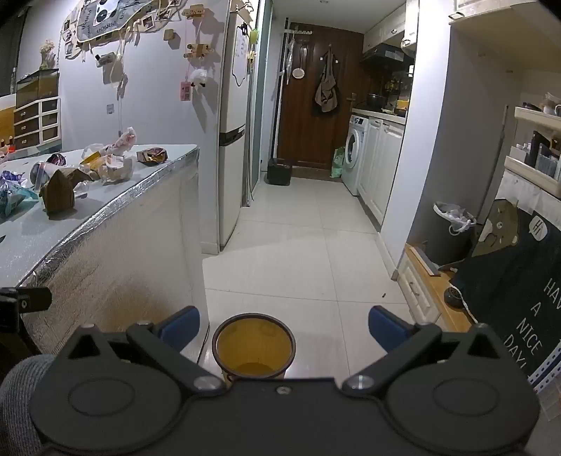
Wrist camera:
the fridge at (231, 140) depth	133 centimeters
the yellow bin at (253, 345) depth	88 centimeters
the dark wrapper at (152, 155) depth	50 centimeters
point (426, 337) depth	7 centimeters
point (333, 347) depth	104 centimeters
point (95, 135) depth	114 centimeters
